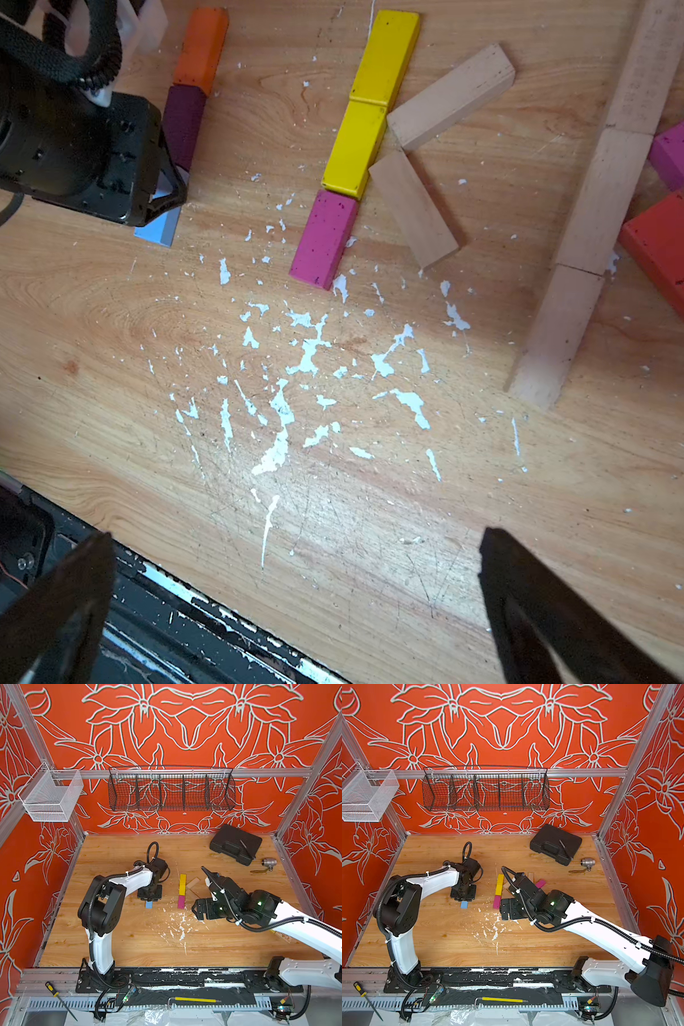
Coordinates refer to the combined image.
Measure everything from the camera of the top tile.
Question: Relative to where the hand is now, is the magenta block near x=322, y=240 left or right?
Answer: right

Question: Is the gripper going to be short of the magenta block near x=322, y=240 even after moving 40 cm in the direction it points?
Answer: no

